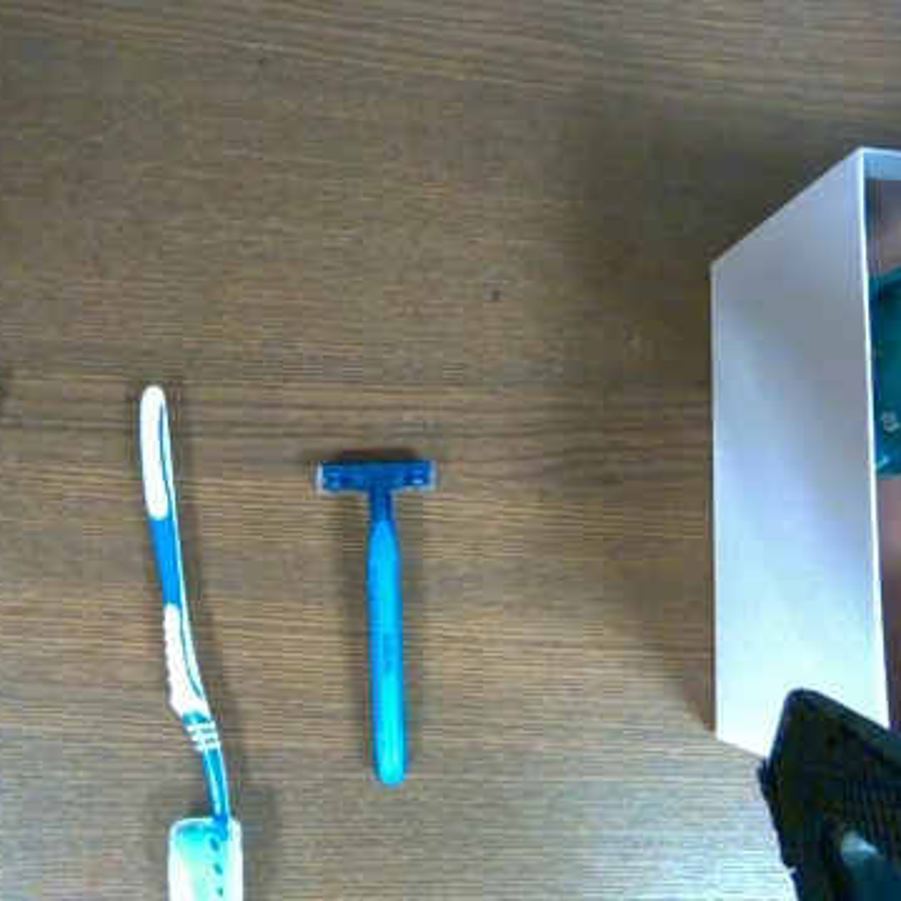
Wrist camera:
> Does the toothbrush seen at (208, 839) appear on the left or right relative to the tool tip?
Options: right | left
left
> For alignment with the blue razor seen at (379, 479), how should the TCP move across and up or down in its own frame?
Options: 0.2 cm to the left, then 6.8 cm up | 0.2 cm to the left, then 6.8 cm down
0.2 cm to the left, then 6.8 cm down
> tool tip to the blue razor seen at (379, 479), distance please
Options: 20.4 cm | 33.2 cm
20.4 cm
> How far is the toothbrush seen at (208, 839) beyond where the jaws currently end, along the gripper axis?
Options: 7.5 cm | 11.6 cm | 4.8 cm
11.6 cm
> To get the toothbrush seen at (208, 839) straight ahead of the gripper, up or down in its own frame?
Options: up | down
down
